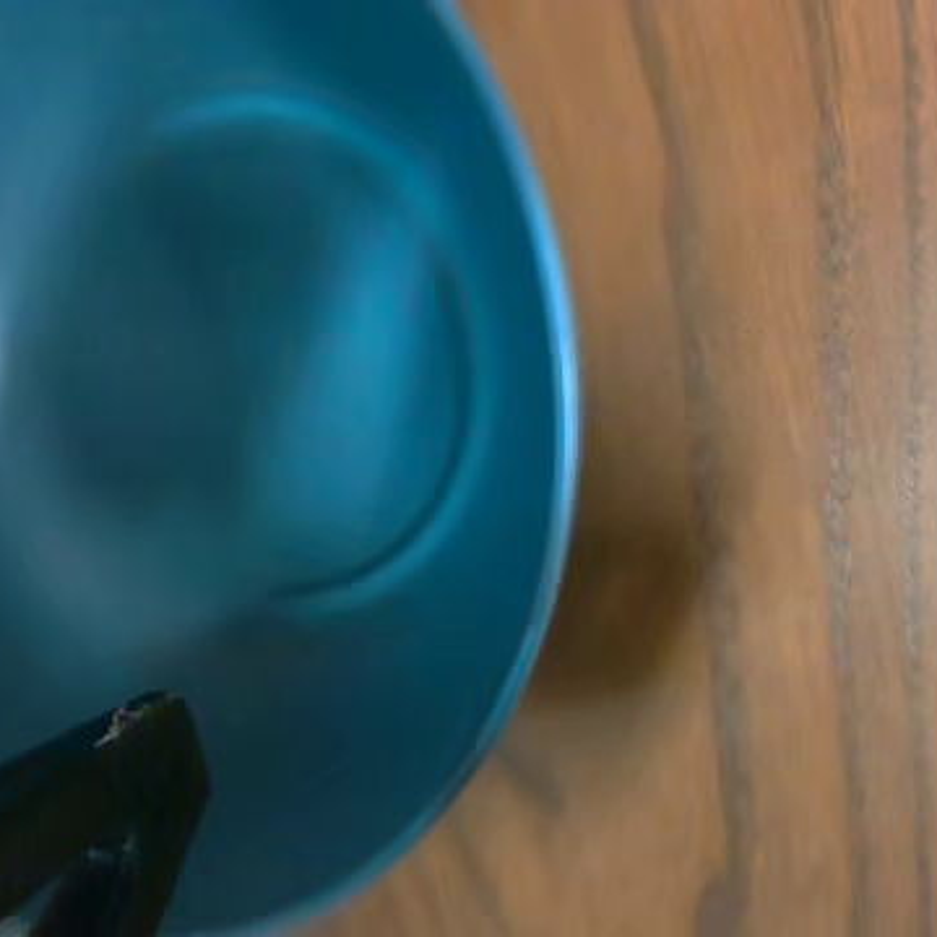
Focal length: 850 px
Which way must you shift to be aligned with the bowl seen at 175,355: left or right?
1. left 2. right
1

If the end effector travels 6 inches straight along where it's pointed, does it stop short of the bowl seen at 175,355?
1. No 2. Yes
1

